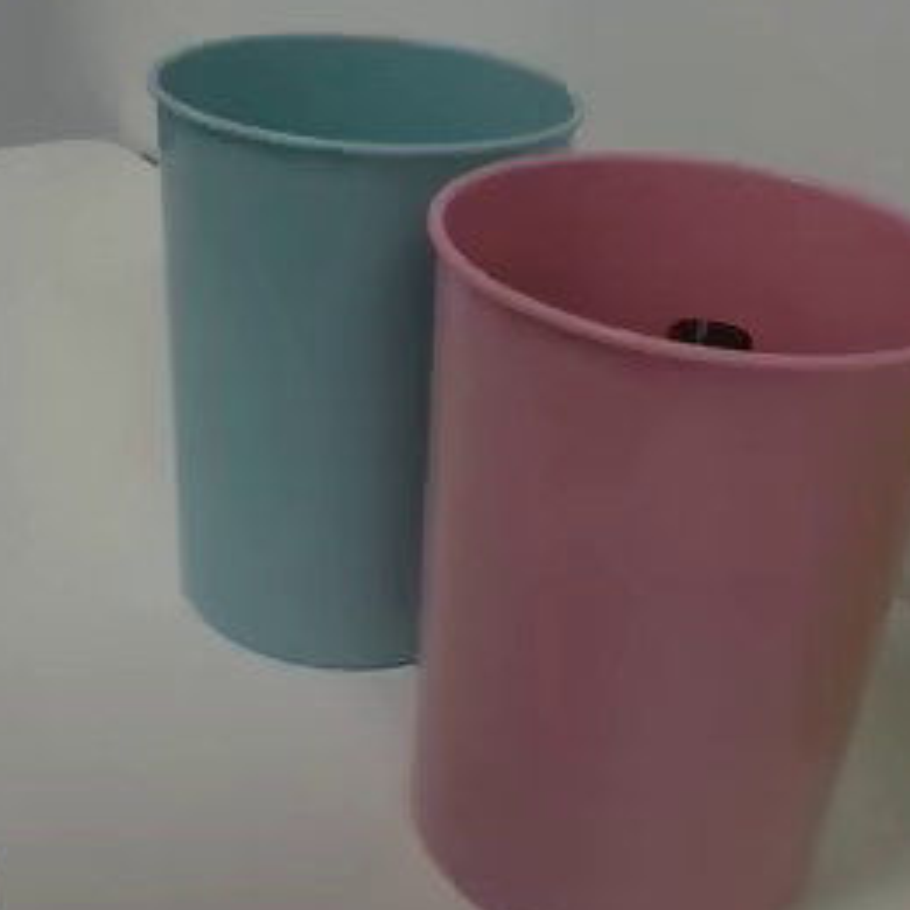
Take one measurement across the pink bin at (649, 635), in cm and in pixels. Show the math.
Physical span ≈ 14.0 cm
Edges: (430, 551), (899, 563)
Span in the image = √((899 - 430)² + (563 - 551)²) = 469 px
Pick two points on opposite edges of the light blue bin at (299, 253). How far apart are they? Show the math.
Physical span ≈ 25.5 cm
Edges: (206, 617), (381, 41)
Span in the image = √((381 - 206)² + (617 - 41)²) = 602 px
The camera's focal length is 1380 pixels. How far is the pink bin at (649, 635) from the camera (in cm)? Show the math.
Distance from the camera = focal length · physical span / span in the image = 1380 · 14.0 / 469 = 41.2 cm
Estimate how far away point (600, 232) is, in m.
0.471
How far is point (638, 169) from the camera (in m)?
0.464
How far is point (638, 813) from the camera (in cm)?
41.7
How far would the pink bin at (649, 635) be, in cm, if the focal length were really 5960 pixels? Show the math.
Distance from the camera = focal length · physical span / span in the image = 5960 · 14.0 / 469 = 177.9 cm
